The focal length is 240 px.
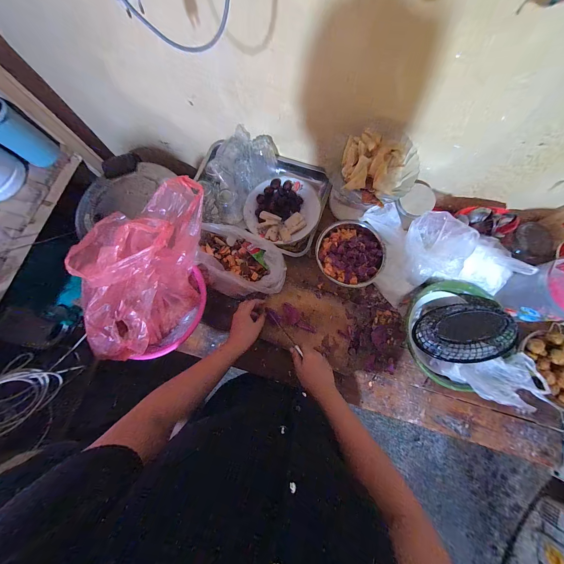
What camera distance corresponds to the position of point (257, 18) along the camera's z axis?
1.415 ft

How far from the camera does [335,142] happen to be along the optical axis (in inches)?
23.65

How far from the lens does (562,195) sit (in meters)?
0.557

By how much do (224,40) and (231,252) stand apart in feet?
1.430

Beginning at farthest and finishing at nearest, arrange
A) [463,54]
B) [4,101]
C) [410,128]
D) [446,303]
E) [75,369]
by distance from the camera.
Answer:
[75,369] > [4,101] > [446,303] > [410,128] > [463,54]

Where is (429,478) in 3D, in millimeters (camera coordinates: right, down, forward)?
(756, 1009, 1221)

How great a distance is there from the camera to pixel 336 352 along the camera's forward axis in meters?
0.599

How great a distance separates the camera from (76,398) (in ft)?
3.619

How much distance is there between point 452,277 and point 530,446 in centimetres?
44.1

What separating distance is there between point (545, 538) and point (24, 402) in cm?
246.2

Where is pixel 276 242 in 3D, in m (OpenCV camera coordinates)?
(-0.015, -0.105, 0.637)

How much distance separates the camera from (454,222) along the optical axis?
517 mm

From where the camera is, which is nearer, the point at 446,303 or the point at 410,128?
the point at 410,128

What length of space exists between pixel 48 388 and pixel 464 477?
1985 mm

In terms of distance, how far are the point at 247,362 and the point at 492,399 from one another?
0.530 meters

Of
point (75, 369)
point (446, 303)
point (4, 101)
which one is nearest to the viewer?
point (446, 303)

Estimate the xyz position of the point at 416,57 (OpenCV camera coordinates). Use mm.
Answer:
(231, -387, 410)

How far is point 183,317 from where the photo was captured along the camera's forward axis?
1.962 feet

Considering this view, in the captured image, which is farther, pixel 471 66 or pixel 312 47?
pixel 312 47

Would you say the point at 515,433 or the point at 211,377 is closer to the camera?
the point at 211,377

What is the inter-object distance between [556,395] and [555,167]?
0.489 metres

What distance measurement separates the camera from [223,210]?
0.682m

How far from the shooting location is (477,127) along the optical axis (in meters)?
0.484
